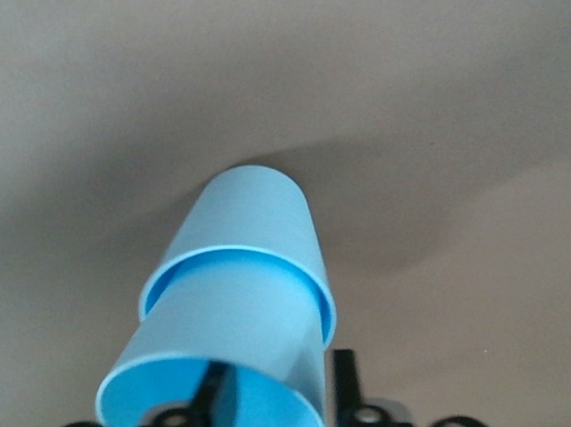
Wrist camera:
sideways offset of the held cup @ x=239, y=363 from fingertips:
left 0.01 meters
